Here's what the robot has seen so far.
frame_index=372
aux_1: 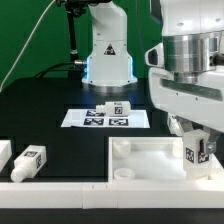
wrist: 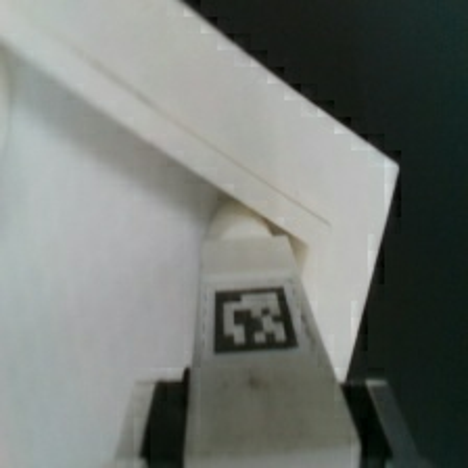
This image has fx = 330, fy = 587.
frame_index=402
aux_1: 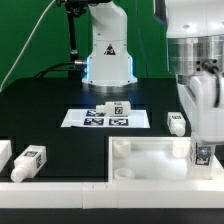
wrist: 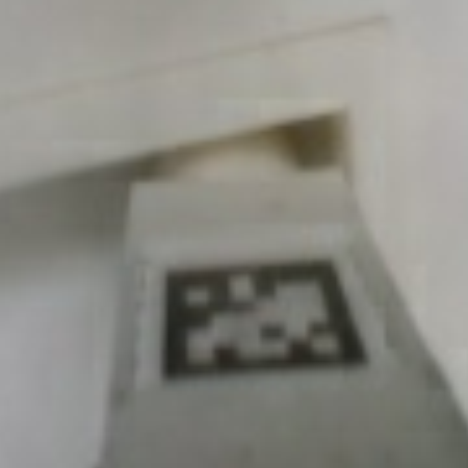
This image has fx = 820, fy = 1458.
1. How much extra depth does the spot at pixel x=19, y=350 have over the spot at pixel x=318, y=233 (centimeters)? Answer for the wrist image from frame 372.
2.3 cm
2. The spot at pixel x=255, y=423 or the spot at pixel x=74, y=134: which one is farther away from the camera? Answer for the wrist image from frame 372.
The spot at pixel x=74, y=134
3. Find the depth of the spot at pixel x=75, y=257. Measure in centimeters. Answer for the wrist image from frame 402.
14.7 cm
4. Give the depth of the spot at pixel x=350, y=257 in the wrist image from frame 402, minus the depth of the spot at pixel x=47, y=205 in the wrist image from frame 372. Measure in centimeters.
-4.6 cm
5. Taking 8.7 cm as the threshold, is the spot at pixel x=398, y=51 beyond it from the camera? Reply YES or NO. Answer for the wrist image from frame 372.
YES
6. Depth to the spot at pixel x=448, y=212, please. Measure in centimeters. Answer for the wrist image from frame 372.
15.9 cm
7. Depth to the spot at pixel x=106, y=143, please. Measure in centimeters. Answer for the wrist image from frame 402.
11.7 cm
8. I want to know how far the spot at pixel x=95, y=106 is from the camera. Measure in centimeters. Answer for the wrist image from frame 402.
11.6 cm
